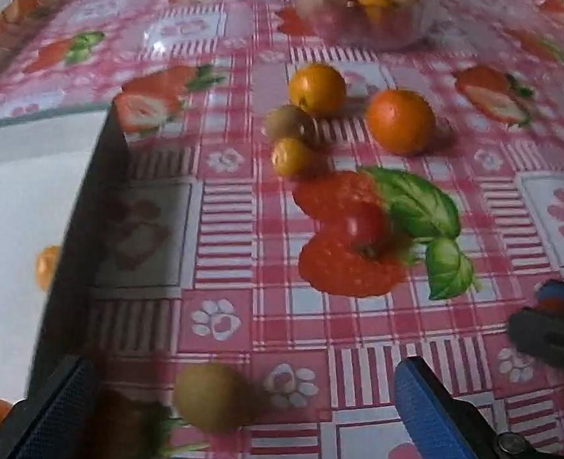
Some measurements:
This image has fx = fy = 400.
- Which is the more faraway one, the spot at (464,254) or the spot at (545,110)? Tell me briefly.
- That's the spot at (545,110).
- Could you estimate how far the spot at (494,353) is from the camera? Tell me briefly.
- Approximately 14.5 centimeters.
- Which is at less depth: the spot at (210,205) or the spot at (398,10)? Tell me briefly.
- Should be the spot at (210,205).
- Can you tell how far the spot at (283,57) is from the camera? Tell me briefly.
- Close to 28.7 centimeters.
